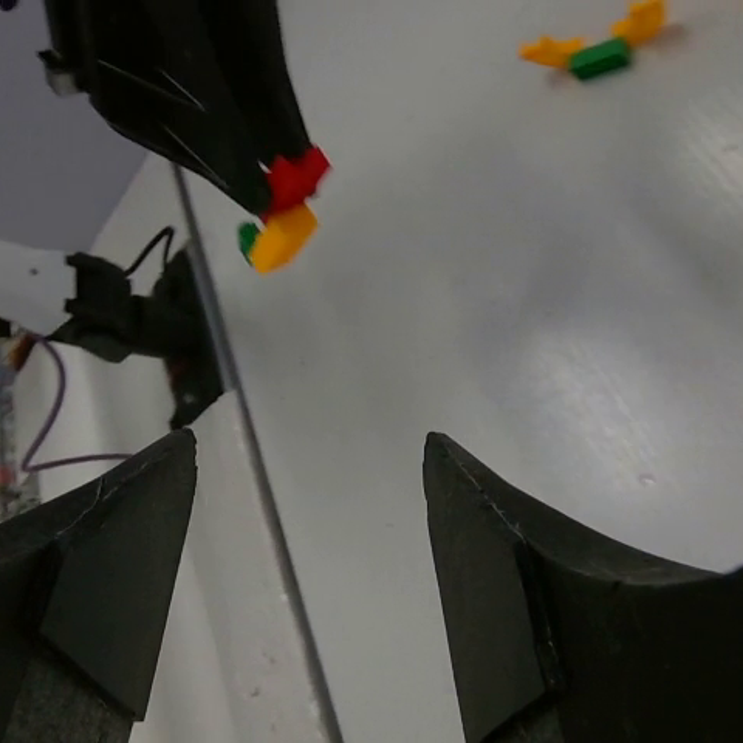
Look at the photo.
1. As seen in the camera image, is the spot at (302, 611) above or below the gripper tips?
below
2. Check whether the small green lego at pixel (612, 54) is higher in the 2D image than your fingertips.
yes
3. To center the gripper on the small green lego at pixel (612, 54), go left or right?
right
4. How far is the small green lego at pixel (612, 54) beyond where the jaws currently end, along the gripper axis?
approximately 27.2 centimeters
